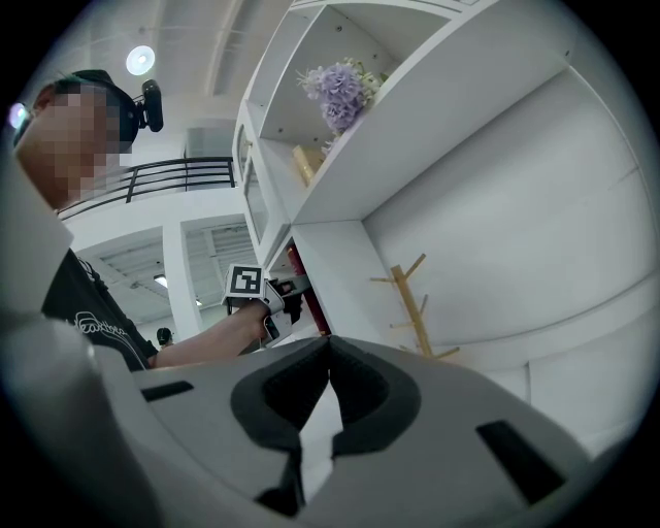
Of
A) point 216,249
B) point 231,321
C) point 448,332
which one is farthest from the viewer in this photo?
point 216,249

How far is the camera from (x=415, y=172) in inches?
11.43

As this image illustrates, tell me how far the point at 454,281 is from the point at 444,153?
279mm

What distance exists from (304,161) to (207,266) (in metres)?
3.04

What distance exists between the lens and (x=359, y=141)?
0.551 feet

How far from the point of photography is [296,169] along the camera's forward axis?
14.98 inches

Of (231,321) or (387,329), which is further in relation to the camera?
(387,329)

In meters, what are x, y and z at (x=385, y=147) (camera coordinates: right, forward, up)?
(0.081, 0.192, 0.168)

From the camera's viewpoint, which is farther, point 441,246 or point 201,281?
point 201,281

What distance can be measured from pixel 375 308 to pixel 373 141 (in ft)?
1.07

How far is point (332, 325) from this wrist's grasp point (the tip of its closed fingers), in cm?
19.0

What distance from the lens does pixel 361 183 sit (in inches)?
10.48

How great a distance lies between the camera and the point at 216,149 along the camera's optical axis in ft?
8.61

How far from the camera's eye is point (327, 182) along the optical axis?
228mm

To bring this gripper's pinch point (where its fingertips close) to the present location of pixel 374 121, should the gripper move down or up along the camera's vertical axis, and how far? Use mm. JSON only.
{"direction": "up", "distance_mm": 218}

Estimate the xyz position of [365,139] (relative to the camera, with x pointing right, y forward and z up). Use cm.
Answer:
(4.5, 16.7, 15.7)

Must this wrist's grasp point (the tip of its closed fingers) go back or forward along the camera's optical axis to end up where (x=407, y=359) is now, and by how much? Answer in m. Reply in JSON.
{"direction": "back", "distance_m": 0.035}

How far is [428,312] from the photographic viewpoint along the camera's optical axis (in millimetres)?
351

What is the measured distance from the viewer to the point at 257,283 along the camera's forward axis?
261 mm

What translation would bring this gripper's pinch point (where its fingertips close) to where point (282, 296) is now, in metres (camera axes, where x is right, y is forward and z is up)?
(-0.087, 0.185, -0.014)

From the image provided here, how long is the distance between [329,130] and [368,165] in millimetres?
355

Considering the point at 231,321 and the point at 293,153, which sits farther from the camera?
the point at 293,153

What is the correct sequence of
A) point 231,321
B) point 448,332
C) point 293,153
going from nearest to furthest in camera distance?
point 231,321 < point 448,332 < point 293,153

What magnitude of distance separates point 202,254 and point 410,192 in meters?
3.06

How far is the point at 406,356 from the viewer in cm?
7.4

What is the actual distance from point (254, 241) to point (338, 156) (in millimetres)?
462

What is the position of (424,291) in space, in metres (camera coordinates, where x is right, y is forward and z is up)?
(0.236, 0.354, -0.073)
